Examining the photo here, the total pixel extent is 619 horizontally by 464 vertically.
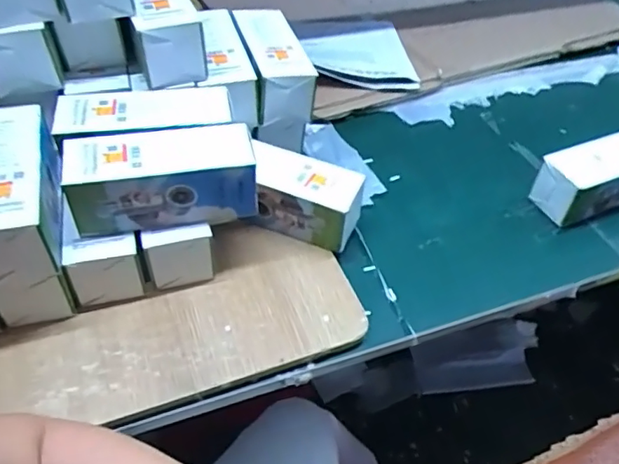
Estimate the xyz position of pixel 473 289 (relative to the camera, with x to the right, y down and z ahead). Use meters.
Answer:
(0.195, 0.069, 0.655)

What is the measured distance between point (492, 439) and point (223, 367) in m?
0.95

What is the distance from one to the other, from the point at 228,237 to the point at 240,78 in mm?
191

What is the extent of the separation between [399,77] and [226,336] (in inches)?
21.31

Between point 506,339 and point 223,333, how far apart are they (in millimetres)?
1084

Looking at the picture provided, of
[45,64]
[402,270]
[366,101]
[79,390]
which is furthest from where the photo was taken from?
[366,101]

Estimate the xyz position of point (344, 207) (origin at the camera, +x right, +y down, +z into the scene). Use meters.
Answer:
(0.039, -0.027, 0.614)

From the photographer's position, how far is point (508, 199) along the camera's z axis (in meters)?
0.77

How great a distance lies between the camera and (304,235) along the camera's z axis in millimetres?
661

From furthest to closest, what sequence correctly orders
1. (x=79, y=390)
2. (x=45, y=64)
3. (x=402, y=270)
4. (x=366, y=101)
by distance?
(x=366, y=101) → (x=402, y=270) → (x=45, y=64) → (x=79, y=390)

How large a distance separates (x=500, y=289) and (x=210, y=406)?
356mm

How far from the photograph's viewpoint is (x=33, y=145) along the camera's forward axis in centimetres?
54.1

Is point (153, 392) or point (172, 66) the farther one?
point (172, 66)

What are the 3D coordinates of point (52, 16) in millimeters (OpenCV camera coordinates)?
(-251, -211, 553)

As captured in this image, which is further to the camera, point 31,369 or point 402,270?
point 402,270

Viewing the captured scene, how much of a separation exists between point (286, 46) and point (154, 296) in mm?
366

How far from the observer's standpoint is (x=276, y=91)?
0.67 m

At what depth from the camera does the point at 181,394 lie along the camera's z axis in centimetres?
53.0

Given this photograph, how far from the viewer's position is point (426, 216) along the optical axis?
0.74 meters

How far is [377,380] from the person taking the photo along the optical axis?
1.37m

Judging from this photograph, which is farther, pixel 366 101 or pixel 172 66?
pixel 366 101

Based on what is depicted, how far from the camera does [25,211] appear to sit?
0.48 meters

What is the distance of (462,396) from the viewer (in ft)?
4.47
